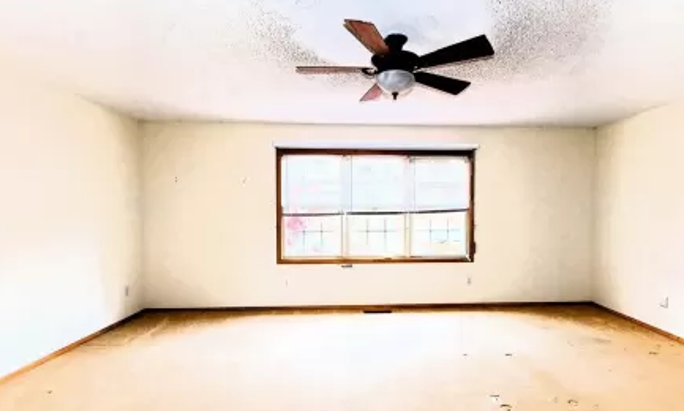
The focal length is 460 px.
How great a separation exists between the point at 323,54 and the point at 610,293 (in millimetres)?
4388

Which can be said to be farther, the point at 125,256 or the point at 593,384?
the point at 125,256

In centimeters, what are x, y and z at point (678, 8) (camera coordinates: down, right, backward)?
(-98, 169, -218)

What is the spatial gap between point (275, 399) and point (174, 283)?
297 centimetres

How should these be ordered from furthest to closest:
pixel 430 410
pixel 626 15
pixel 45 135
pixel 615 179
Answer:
pixel 615 179 → pixel 45 135 → pixel 430 410 → pixel 626 15

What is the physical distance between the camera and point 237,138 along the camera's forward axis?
549cm

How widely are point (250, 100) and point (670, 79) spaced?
3517 mm

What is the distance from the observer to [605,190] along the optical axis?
5.23 meters

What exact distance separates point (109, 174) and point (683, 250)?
18.4 ft

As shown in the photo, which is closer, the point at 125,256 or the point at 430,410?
the point at 430,410

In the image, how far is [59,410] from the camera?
295 cm

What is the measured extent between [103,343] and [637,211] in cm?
548

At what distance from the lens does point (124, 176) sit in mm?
5141

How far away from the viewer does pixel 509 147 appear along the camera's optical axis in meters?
5.52

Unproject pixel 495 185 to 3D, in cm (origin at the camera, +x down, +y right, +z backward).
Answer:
(-24, 192, -552)

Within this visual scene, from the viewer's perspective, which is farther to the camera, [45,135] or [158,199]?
[158,199]

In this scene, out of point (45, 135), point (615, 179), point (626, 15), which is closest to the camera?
point (626, 15)

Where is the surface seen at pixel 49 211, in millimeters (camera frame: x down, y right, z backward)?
(58, -2382, -4005)

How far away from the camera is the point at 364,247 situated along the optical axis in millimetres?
5758

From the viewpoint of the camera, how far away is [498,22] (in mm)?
2445

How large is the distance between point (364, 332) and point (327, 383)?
1289 mm

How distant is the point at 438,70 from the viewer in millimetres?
3405

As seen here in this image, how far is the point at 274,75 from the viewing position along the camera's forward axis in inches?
138
